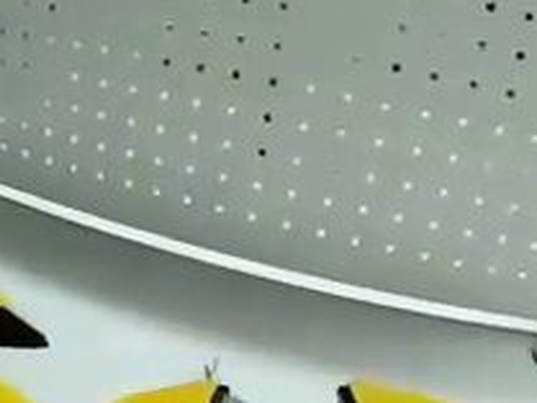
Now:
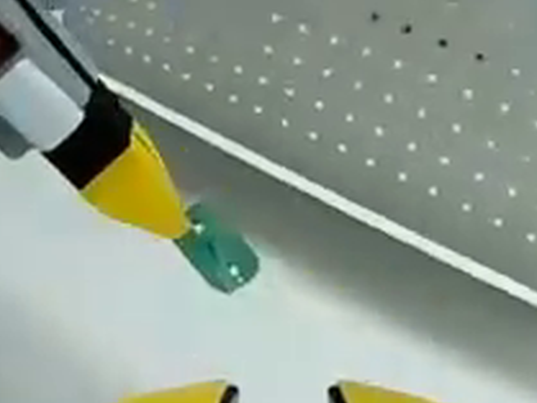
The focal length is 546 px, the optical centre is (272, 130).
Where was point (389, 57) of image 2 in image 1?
[187, 98]
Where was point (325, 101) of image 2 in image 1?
[134, 149]
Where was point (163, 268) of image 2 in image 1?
hidden
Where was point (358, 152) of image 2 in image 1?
[173, 192]
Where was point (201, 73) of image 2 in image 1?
[16, 140]
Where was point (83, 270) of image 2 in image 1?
out of view
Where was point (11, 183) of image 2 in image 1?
out of view
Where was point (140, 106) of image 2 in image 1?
out of view
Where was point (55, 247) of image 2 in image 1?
out of view
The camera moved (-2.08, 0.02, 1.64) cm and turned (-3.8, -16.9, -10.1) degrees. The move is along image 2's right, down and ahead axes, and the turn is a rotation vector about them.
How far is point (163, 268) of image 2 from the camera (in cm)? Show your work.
In image 1: hidden, so can't triangulate
Estimated depth ≈ 33.2 cm
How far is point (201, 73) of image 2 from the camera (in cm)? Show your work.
In image 1: (16, 140)
Lens distortion: too large to triangulate
Estimated depth ≈ 46.5 cm
